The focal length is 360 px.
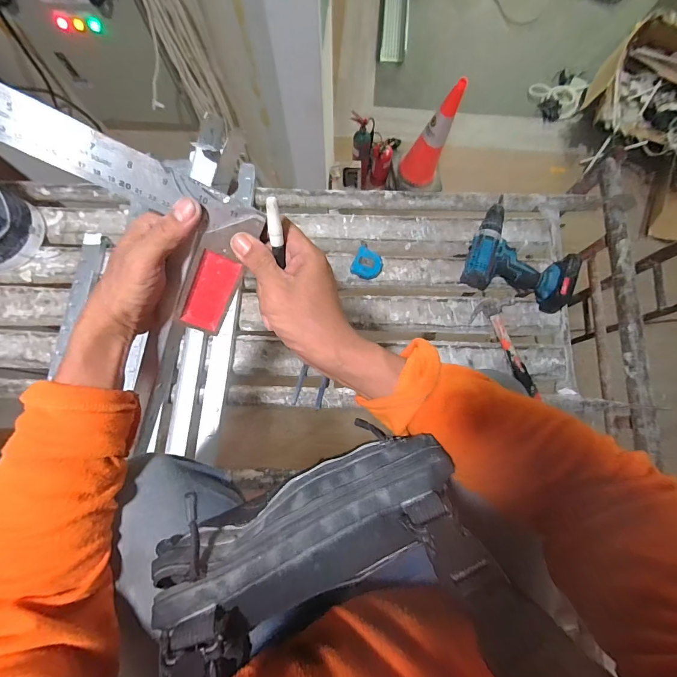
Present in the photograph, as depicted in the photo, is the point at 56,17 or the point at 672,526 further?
the point at 56,17

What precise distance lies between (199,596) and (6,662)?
0.363 ft

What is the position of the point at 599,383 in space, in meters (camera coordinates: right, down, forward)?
(0.617, 0.107, 0.840)

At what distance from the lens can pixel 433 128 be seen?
7.342 feet

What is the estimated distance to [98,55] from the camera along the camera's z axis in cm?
151.2

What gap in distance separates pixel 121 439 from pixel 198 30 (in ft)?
5.717

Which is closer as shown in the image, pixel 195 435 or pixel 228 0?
pixel 195 435

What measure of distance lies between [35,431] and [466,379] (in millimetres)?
334

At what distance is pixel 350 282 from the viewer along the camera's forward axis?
2.547 ft

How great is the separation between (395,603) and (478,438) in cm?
17.6

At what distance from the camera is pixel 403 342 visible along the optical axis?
0.750 metres

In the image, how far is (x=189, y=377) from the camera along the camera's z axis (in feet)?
2.354

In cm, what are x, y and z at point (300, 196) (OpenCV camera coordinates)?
(-8.9, -32.9, 82.4)

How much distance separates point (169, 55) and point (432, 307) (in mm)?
1464

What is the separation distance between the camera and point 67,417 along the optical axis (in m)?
0.267

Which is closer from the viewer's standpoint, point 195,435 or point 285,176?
point 195,435

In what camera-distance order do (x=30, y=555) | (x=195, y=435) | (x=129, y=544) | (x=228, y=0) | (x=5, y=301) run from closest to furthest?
(x=30, y=555), (x=129, y=544), (x=195, y=435), (x=5, y=301), (x=228, y=0)

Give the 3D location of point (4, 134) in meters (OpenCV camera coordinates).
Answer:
(-0.235, -0.143, 0.250)

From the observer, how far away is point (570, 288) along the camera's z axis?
2.226 feet

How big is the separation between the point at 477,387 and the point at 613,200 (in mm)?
825

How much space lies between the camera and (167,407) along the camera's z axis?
0.703 metres

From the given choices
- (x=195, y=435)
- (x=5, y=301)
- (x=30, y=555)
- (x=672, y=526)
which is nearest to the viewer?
(x=672, y=526)

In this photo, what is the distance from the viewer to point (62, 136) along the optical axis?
25.3 cm
